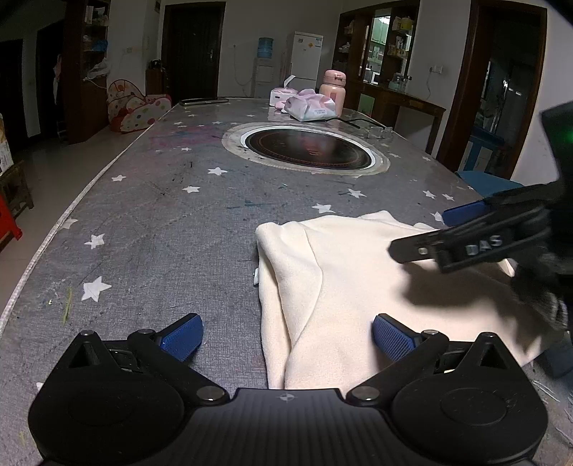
How much further away from here is the point at (110,103) than the point at (433,114) in m? A rough figure will do.
=> About 0.7m
Not the pixel distance, the real one: how far is the point at (105,122) from the point at (433,114) in m? A rough figure will do.
=> About 4.1m
I need to know: is the point at (268,61) nearer the camera than the point at (105,122) is?
=> No
How far is the point at (106,151) from where the picture was taken in m? A rough figure will do.
=> About 2.1m
Range to the point at (93,247) in m? A rough figure will do.
=> About 0.2m
